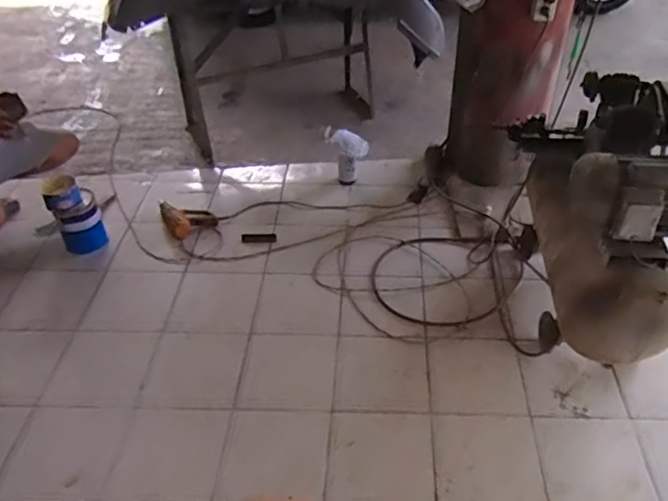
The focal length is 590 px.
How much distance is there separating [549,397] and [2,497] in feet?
5.030

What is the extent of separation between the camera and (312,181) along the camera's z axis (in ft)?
8.695

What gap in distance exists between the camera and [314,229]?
236.3cm

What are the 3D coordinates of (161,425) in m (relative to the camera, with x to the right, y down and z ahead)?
(-0.492, 0.503, 1.746)

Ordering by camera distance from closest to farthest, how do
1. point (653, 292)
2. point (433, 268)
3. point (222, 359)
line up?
point (653, 292)
point (222, 359)
point (433, 268)

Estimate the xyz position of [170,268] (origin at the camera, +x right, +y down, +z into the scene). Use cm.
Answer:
(-60.1, 6.5, 224.5)

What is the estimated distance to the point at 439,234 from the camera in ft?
7.569

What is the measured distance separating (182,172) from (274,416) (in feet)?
4.618

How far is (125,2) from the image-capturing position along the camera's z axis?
2.429 m

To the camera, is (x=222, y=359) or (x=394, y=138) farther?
(x=394, y=138)

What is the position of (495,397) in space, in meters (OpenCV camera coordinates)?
(0.482, 0.440, 1.744)

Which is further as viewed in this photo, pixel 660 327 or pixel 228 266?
pixel 228 266

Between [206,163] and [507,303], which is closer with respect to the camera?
[507,303]

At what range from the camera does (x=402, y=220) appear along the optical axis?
2.373 m

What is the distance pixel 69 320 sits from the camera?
207.1 centimetres

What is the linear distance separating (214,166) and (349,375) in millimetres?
1305

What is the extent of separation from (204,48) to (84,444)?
5.672ft

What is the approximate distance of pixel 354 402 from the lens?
175.6cm

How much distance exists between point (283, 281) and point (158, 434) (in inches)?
26.82

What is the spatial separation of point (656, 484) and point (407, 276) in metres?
1.009

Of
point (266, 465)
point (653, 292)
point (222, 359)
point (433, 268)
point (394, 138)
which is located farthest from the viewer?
point (394, 138)

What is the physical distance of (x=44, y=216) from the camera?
94.49 inches

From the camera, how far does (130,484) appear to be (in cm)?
167.2
